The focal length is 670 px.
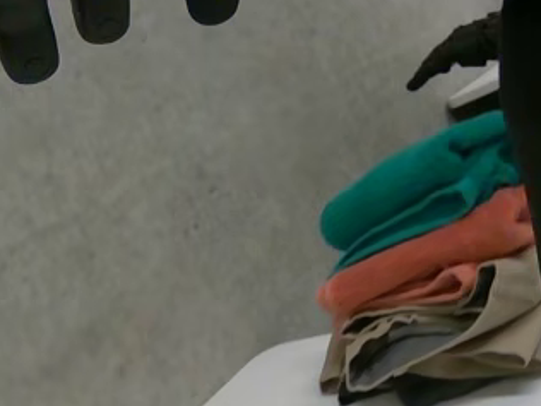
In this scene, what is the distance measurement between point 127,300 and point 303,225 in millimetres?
412

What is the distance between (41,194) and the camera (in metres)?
0.797

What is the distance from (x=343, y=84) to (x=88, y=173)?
69.2cm

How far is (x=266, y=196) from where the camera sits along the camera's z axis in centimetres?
111.3

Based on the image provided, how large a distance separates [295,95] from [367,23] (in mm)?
394

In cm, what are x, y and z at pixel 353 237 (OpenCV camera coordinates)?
(8.0, 3.4, 65.8)

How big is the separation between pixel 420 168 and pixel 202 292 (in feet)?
1.467

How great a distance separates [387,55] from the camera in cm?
159.1

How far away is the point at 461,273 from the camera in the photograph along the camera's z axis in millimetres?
552

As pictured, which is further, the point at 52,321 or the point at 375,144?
the point at 375,144

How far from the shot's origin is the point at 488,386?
581 millimetres

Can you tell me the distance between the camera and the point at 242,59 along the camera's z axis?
1173 millimetres

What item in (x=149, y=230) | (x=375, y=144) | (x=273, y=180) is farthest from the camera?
(x=375, y=144)

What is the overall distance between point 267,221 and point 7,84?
459 millimetres

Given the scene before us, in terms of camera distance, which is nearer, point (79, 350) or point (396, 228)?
point (396, 228)

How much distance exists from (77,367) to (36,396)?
63mm

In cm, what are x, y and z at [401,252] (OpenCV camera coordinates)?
(11.4, 4.4, 59.2)

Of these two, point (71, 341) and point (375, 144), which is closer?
point (71, 341)

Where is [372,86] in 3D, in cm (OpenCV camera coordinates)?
(21.7, -24.7, 149.5)

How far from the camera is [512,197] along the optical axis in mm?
554

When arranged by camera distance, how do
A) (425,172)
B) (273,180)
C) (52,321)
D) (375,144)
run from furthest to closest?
(375,144)
(273,180)
(52,321)
(425,172)

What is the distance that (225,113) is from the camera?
1.096 m

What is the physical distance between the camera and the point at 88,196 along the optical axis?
846 millimetres
